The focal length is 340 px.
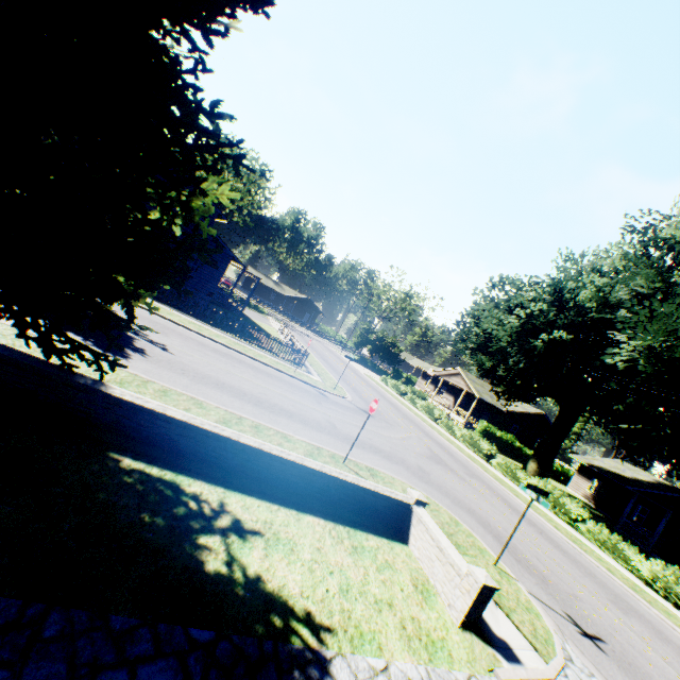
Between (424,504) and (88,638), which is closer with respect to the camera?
(88,638)

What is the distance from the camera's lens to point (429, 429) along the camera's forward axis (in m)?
27.9

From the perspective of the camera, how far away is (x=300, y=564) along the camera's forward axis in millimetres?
5723

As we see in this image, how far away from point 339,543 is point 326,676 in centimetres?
270

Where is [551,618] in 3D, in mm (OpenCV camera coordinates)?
(5207, 6851, 8352)

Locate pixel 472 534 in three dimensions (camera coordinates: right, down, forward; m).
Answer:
(4.13, 6.09, 10.62)

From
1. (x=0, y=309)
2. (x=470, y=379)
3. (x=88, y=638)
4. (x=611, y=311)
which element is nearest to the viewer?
(x=88, y=638)

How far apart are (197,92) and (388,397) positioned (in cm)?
3095

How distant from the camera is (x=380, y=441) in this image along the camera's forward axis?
52.7ft

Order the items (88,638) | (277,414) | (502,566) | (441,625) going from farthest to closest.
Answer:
(277,414) → (502,566) → (441,625) → (88,638)

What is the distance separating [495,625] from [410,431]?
15.7 m

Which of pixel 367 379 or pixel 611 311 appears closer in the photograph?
pixel 611 311

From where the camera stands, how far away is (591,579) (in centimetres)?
1280

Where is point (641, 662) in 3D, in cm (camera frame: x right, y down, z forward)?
(761, 815, 859)

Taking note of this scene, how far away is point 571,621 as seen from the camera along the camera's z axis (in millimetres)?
8758

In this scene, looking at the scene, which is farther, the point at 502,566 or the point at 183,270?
the point at 502,566

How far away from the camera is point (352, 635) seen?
4.91 meters

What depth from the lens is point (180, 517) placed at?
5344mm

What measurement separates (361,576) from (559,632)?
5.56m

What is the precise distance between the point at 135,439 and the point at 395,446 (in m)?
12.5

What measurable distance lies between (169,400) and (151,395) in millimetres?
448

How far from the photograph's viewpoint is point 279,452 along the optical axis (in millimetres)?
7430

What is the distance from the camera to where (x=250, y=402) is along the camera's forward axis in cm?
1204
